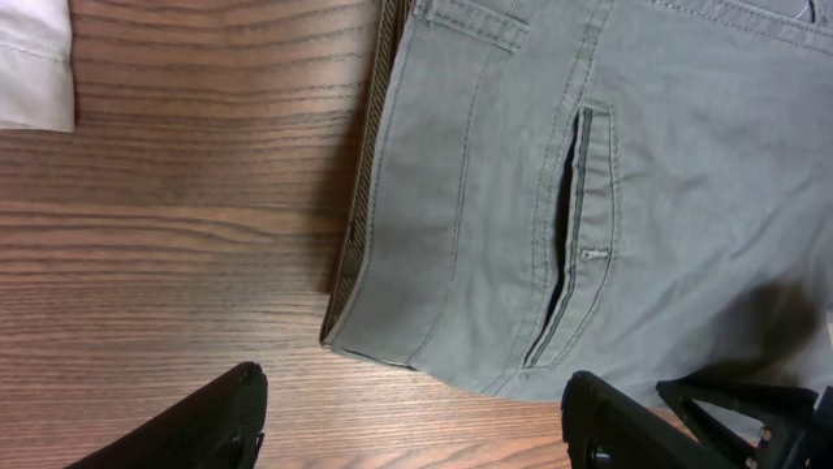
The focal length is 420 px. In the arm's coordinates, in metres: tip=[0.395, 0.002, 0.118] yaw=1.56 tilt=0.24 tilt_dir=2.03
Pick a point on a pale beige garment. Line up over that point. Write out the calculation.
Pale beige garment: pixel (35, 30)
Where the gripper would land: (375, 258)
Error right in the picture ≈ -0.116 m
Error up in the picture ≈ 0.080 m
Picture right, in the arm's axes = (cos(yaw), sin(yaw)) = (cos(1.56), sin(1.56)) = (0.011, 1.000)
Picture up, in the arm's axes = (-sin(yaw), cos(yaw)) = (-1.000, 0.011)
Move = error right × picture right + error up × picture up = -0.116 × (0.011, 1.000) + 0.080 × (-1.000, 0.011) = (-0.081, -0.115) m
Target = tip + move = (0.395, 0.002) + (-0.081, -0.115) = (0.314, -0.113) m
Length of the move = √((-0.081)² + (-0.115)²) = 0.141 m
Already lined up (within 0.02 m)? 0.141 ≥ 0.02, so no
